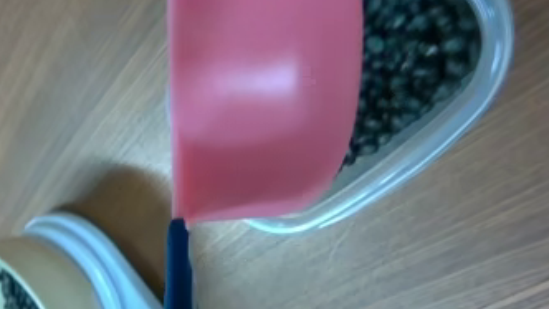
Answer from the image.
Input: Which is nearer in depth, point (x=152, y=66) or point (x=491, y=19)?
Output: Point (x=491, y=19) sits closer.
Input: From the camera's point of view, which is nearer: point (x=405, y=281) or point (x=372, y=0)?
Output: Point (x=372, y=0), by the look of it.
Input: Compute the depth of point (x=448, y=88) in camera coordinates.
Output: Point (x=448, y=88) sits about 10.2 inches away.
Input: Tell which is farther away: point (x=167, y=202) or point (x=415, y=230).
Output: Point (x=167, y=202) is the farther one.
